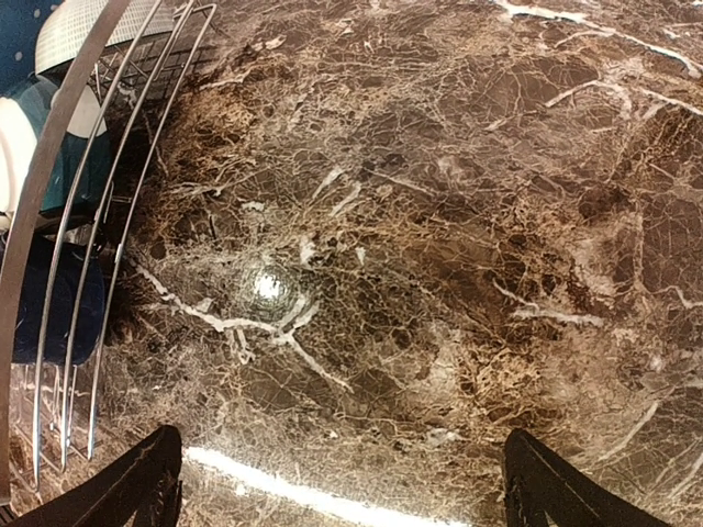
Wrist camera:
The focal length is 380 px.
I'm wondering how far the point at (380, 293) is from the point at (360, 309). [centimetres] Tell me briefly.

Going straight from the point at (360, 309) to the point at (380, 293) covers 1.3 cm.

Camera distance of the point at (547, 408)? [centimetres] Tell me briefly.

The camera sees the point at (547, 408) at a depth of 15.4 cm.

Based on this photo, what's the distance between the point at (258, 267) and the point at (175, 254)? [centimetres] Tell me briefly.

Measured point to point, the point at (258, 267) and the point at (175, 254) are 6.8 cm apart.

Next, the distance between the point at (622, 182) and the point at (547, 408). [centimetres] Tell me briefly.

The distance separating the point at (622, 182) and the point at (547, 408) is roughly 12.3 cm.

